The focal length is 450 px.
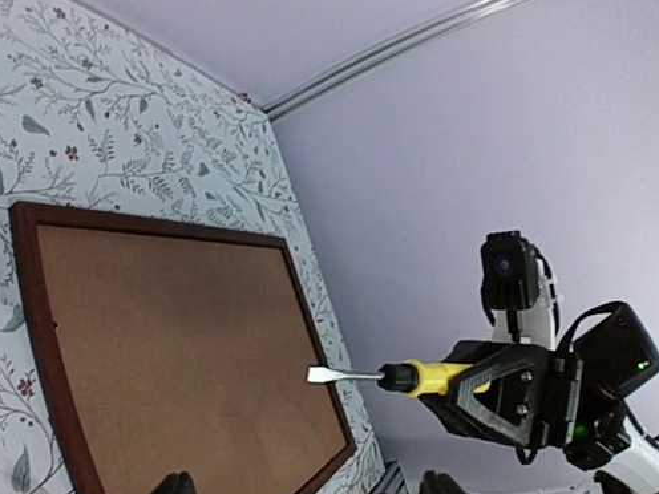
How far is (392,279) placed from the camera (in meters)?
0.797

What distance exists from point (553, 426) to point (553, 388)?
26 millimetres

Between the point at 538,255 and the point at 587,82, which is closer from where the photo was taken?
the point at 538,255

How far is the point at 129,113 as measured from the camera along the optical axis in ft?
1.535

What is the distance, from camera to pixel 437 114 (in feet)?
2.606

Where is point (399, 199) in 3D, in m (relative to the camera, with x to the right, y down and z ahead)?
(0.125, -0.085, 0.807)

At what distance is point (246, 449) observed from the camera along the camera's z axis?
41.5 cm

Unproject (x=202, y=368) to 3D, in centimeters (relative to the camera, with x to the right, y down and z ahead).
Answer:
(-12.1, 11.6, 41.1)

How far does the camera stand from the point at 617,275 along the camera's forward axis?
65.3 centimetres

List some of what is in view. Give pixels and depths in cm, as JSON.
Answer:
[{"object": "screwdriver", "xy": [416, 376], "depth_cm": 21.5}]

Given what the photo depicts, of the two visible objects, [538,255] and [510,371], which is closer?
[510,371]

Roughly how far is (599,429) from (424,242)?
0.499m

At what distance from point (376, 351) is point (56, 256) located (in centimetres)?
60.1

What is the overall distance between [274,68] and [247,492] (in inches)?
27.24

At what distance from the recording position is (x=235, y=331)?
48.5 centimetres

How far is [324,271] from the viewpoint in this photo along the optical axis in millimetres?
843

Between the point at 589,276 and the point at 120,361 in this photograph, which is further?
the point at 589,276

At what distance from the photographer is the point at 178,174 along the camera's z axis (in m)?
0.514
